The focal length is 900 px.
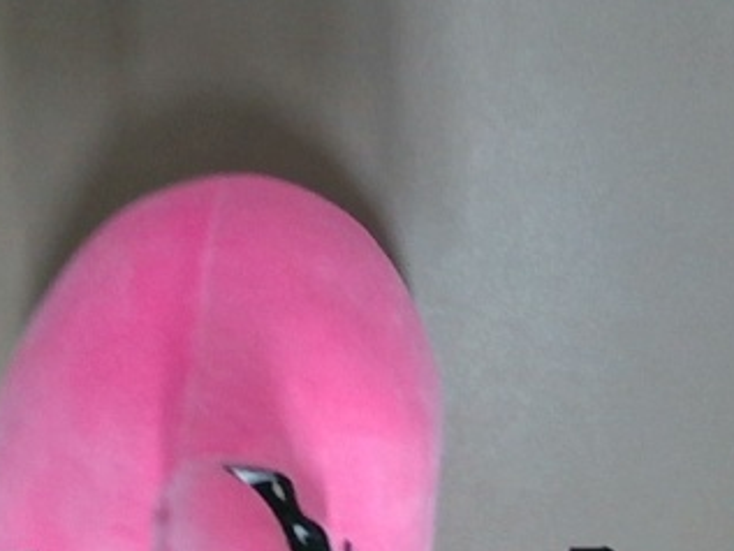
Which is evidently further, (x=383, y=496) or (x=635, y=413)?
(x=635, y=413)

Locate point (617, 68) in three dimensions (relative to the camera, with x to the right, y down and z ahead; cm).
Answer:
(9.5, -7.9, 33.9)

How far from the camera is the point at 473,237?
1.157 feet

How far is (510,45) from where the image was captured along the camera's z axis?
33.7cm

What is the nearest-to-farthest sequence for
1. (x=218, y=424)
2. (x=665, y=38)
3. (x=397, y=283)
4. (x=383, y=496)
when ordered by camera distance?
(x=218, y=424)
(x=383, y=496)
(x=397, y=283)
(x=665, y=38)

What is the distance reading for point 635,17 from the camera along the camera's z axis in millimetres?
335

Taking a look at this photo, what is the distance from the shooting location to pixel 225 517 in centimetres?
19.3

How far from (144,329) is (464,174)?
0.494ft

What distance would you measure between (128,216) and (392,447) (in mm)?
112

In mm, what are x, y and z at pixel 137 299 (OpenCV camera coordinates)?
(-65, 7, 255)

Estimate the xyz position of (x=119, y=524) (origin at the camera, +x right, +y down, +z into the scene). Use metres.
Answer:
(-0.062, 0.062, 0.225)

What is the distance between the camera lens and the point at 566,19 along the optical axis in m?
0.335

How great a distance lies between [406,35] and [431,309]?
0.107 m

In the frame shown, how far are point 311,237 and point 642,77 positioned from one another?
5.95 inches

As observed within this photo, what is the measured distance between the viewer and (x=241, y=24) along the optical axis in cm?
33.6

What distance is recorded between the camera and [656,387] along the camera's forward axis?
0.366 meters

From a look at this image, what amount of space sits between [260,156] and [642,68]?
15.0 cm

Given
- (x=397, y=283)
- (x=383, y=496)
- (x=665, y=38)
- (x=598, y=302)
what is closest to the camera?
(x=383, y=496)

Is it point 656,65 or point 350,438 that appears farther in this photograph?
point 656,65

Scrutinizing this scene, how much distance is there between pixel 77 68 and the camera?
13.36 inches

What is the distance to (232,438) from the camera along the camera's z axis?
0.738ft

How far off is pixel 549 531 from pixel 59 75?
0.271 m

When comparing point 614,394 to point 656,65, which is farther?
point 614,394
